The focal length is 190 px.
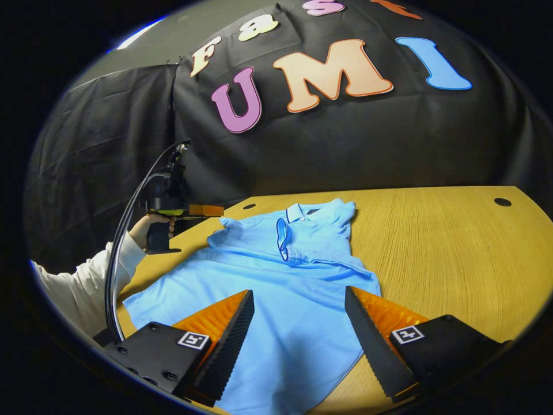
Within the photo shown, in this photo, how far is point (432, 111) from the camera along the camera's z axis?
0.316 metres

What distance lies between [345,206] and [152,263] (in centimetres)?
54.2

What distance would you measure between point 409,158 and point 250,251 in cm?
52.9

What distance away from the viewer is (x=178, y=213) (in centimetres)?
32.9

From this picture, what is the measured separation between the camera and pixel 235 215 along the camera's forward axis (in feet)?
2.077

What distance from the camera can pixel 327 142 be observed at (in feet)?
1.823

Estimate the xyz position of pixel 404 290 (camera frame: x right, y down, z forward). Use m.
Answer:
(0.153, 0.116, 0.163)

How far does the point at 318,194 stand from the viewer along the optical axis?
63.5 cm

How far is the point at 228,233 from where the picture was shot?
0.464 meters

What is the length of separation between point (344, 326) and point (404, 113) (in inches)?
23.59

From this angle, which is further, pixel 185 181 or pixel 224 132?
pixel 185 181

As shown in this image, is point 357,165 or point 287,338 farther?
point 357,165

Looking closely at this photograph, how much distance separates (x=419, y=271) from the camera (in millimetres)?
179

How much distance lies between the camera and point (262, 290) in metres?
0.241

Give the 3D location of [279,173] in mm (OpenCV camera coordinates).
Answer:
(8, -150, 712)

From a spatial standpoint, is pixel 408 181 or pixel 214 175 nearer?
pixel 408 181

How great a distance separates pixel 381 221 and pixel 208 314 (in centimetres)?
36.1
